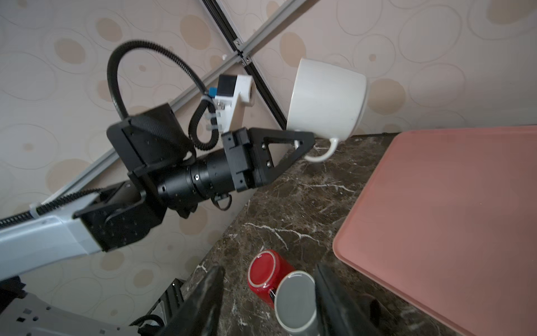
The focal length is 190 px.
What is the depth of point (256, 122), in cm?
83.4
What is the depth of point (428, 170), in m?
0.409
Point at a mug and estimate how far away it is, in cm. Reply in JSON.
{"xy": [327, 107], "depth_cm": 20.6}
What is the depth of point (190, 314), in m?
0.063
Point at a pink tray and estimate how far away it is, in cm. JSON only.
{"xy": [437, 232], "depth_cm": 32.5}
